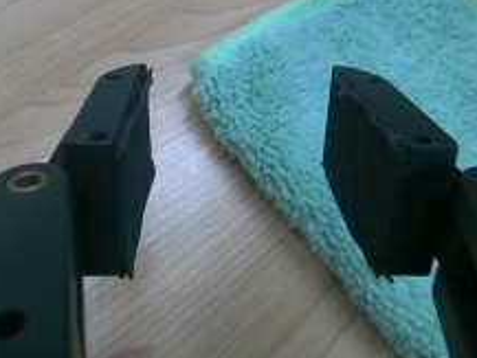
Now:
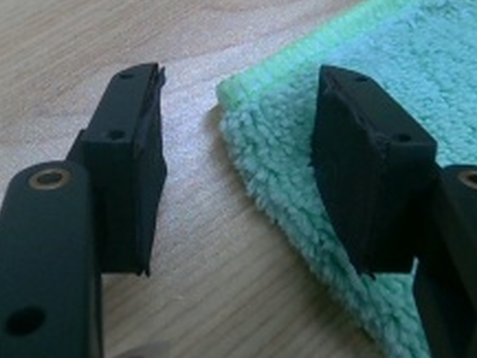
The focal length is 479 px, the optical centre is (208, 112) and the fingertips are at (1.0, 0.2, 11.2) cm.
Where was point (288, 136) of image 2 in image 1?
[239, 91]
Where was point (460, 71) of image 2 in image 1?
[366, 54]
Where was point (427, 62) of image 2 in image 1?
[342, 45]
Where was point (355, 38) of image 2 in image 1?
[285, 24]
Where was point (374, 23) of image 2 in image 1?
[301, 15]
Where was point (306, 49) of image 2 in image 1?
[250, 31]
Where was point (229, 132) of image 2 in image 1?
[198, 95]
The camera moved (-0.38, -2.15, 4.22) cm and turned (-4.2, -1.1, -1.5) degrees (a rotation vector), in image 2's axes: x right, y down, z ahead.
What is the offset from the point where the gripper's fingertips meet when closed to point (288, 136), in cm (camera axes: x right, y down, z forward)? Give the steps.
In image 1: (239, 91)
Lens distortion: small
With the camera's turn undone = (239, 91) rotated by (4.2, 1.1, 1.5) degrees = (249, 57)
Disparity in y = 57 - 136 = -79 px
Pixels from centre = 57 - 112 = -55 px
Depth = (focal length * move down - pixels from centre * move ahead) / disparity = (479 * (-2.15) - (-55) * 4.22) / (-79) = (-1029.85 - (-232.1)) / (-79) = -797.75 / (-79) = 10.1 cm
Right of the camera = (x - centre x) * depth / focal length = (288 - 208) * 10.1 / 479 = 1.7 cm
Down from the camera = (y - centre y) * depth / focal length = (136 - 112) * 10.1 / 479 = 0.5 cm
Offset = (right, down, depth) - fingertips = (1.7, 0.5, 10.1) - (1.0, 0.2, 11.2) = (0.7, 0.3, -1.1) cm
Between the fingers? yes
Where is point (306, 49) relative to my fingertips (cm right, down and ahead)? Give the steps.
In image 1: (250, 31)
Lens distortion: small
With the camera's turn undone = (250, 31) rotated by (4.2, 1.1, 1.5) degrees = (263, -5)
Disparity in y = -5 - 49 = -54 px
Pixels from centre = -5 - 112 = -117 px
Depth = (focal length * move down - pixels from centre * move ahead) / disparity = (479 * (-2.15) - (-117) * 4.22) / (-54) = (-1029.85 - (-493.74)) / (-54) = -536.11 / (-54) = 9.9 cm
Right of the camera = (x - centre x) * depth / focal length = (306 - 208) * 9.9 / 479 = 2.0 cm
Down from the camera = (y - centre y) * depth / focal length = (49 - 112) * 9.9 / 479 = -1.3 cm
Offset = (right, down, depth) - fingertips = (2.0, -1.3, 9.9) - (1.0, 0.2, 11.2) = (1.0, -1.5, -1.3) cm
Between the fingers? no
